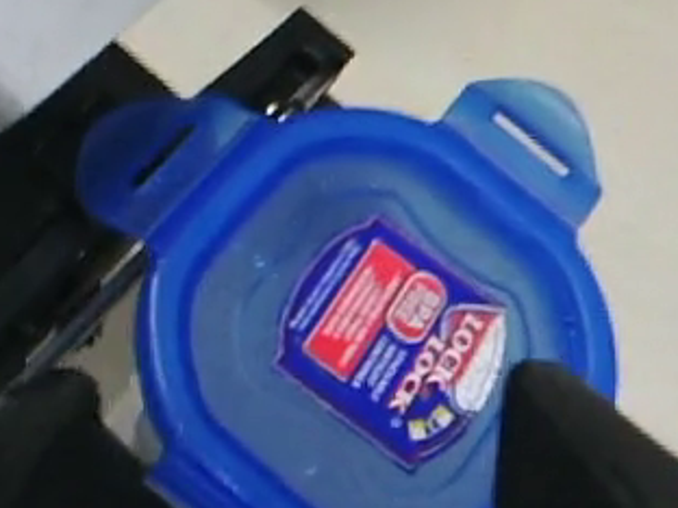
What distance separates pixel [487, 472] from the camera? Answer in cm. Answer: 16.9 centimetres
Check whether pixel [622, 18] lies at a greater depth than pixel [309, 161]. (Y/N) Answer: Y
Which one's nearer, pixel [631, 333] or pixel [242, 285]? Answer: pixel [242, 285]
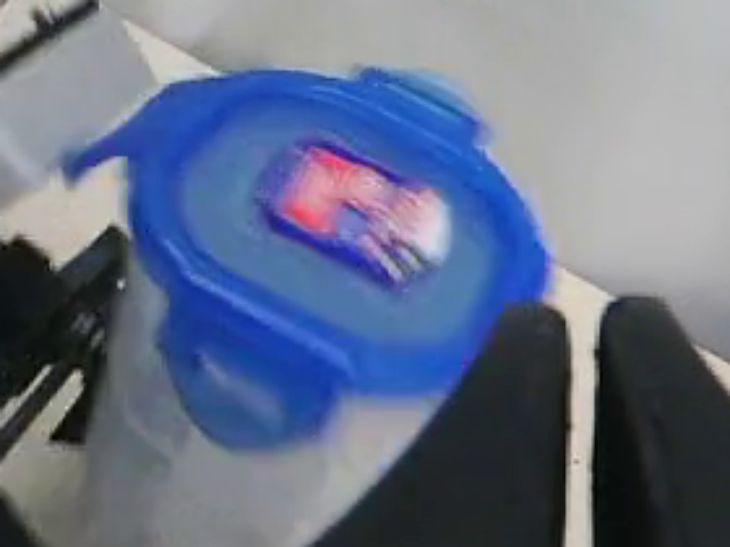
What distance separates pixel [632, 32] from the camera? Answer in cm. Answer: 50.1 centimetres
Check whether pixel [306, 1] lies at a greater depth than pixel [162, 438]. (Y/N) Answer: Y
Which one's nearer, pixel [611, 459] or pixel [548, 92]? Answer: pixel [611, 459]
